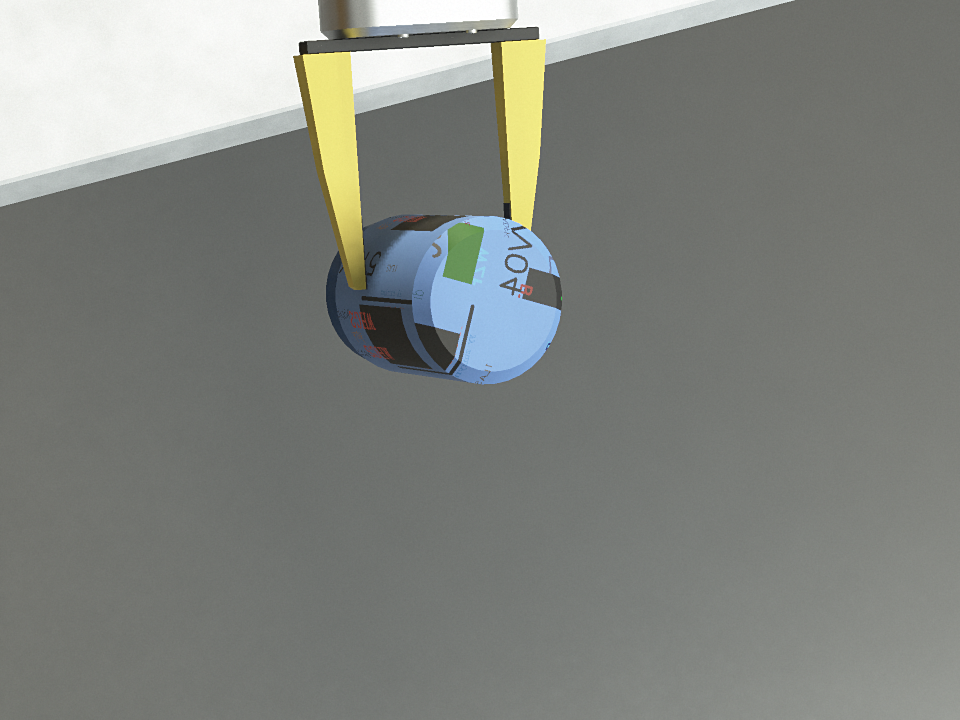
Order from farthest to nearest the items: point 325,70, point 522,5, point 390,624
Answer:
point 390,624 → point 522,5 → point 325,70

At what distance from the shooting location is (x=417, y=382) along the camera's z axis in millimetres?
2564

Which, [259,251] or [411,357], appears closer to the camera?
[411,357]

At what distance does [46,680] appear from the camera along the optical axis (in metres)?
2.439

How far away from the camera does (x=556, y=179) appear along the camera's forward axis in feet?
8.711

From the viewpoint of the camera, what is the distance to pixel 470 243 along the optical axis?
3.847ft

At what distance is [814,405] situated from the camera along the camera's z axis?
2.560 metres

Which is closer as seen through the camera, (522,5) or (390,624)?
(522,5)

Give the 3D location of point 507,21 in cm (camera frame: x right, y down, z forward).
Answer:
(1.2, -15.2, 121.2)

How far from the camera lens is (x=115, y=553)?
2489mm

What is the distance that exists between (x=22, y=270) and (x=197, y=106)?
98.6 cm

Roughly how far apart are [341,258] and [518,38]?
0.132 meters

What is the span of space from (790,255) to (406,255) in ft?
4.853

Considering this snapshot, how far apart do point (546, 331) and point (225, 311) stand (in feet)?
4.681

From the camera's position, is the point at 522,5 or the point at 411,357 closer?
the point at 411,357

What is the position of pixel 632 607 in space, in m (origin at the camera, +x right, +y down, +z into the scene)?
(0.140, 0.227, 2.475)

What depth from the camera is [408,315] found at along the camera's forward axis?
3.848ft

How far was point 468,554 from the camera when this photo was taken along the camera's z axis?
2.494 metres

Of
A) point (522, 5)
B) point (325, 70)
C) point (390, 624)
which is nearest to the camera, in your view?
point (325, 70)

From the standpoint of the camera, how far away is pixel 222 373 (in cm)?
256.5

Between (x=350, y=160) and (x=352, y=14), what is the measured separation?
0.214ft

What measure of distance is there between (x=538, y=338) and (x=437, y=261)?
60mm

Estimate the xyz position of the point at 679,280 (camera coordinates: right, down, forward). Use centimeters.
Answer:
(19.3, -7.7, 261.2)
